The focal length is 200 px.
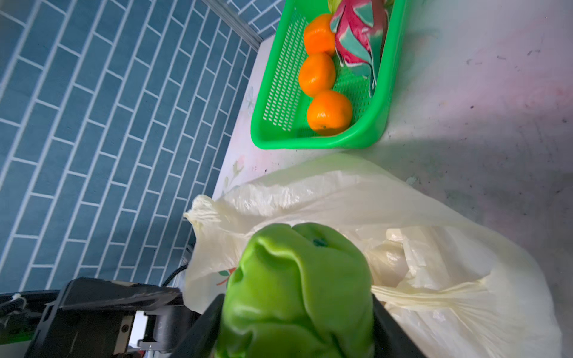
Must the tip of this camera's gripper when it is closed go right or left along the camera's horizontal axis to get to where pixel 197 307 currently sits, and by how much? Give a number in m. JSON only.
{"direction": "left", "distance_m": 0.080}

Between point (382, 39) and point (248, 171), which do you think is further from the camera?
point (248, 171)

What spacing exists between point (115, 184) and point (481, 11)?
2.674 feet

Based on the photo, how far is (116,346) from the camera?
157 millimetres

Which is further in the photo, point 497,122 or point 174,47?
point 174,47

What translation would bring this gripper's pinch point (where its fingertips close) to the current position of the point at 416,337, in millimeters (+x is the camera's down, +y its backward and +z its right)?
(-5, 28, 42)

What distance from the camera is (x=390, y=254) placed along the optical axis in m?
0.248

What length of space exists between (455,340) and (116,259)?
76.3cm

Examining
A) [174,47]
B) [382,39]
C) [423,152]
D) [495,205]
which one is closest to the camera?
[495,205]

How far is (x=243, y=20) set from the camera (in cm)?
69.6

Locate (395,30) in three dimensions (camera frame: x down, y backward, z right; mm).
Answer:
(-166, -228, 118)

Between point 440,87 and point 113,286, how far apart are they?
1.340ft

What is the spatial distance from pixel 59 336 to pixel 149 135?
579 millimetres

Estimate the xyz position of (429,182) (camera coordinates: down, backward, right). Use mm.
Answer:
(-7, -260, 177)

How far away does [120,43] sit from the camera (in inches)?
20.38

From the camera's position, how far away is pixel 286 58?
421 millimetres

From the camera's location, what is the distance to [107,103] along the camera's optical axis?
0.517 meters

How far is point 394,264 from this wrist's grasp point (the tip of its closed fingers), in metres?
0.198

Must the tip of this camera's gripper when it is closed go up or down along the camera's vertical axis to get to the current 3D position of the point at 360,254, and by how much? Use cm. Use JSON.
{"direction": "up", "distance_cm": 2.4}

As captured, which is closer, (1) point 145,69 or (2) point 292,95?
(2) point 292,95

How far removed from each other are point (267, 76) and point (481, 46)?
329mm

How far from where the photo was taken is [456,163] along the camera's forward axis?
0.244 metres

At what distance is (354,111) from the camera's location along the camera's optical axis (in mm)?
358

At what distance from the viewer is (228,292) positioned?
0.079 meters

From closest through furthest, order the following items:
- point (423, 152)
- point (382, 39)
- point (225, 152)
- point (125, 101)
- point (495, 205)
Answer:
point (495, 205) < point (423, 152) < point (382, 39) < point (125, 101) < point (225, 152)

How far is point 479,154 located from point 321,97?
0.217 m

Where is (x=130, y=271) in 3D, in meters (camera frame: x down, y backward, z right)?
(0.234, -0.603, -0.483)
